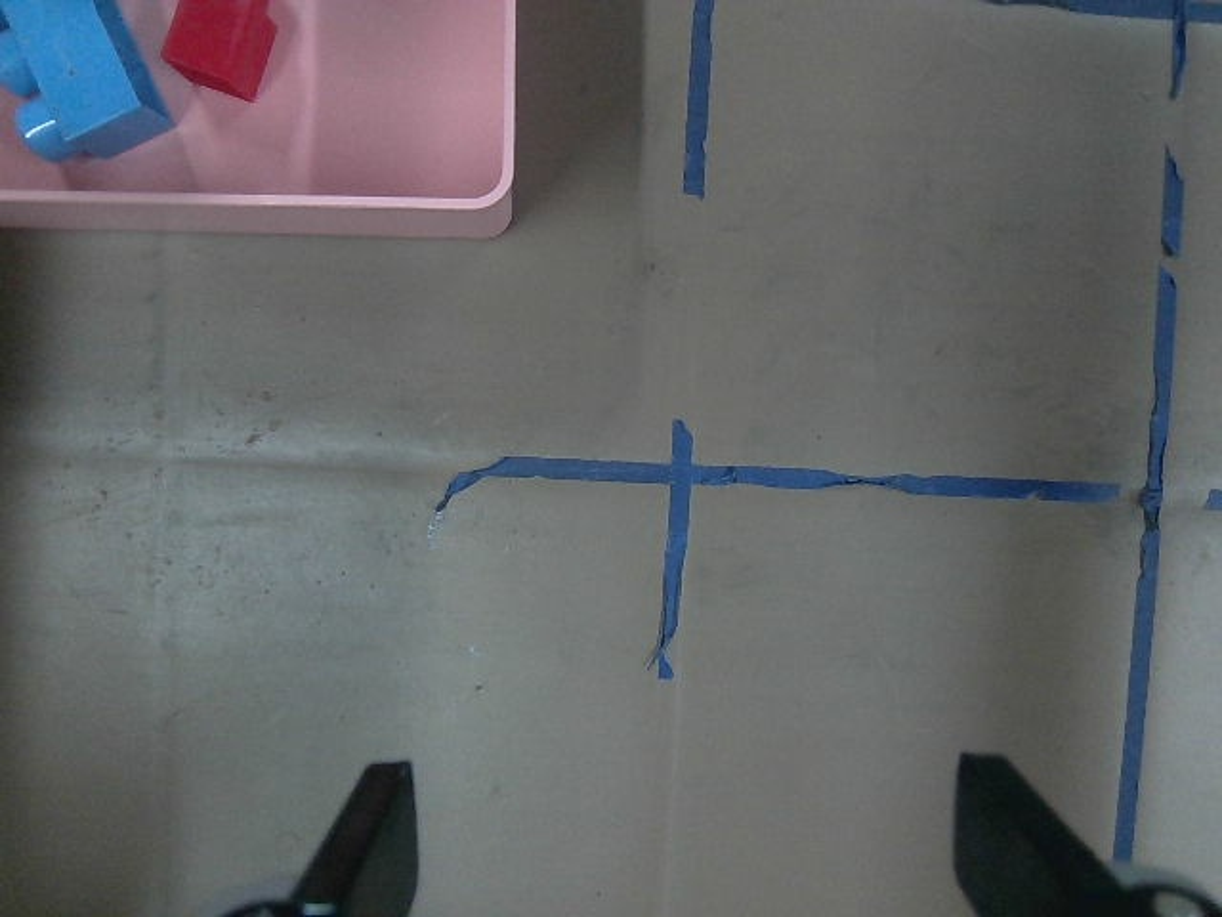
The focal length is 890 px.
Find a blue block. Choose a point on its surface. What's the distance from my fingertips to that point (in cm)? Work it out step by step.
Where the fingertips would meet: pixel (680, 778), depth ≈ 16.0 cm
Blue block: pixel (69, 56), depth ≈ 37.6 cm
Ahead = object depth - fingertip depth = 37.6 - 16.0 = 21.6 cm
Right of the fingertips ≈ -24.5 cm
Down from the fingertips ≈ -22.9 cm
Total distance = √(ahead² + right² + down²) = √(21.6² + (-24.5)² + (-22.9)²) = 39.9 cm
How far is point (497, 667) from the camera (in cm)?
43.6
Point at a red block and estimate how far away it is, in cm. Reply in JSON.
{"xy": [218, 42], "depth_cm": 38.0}
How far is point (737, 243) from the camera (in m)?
0.430
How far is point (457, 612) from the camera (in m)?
0.434
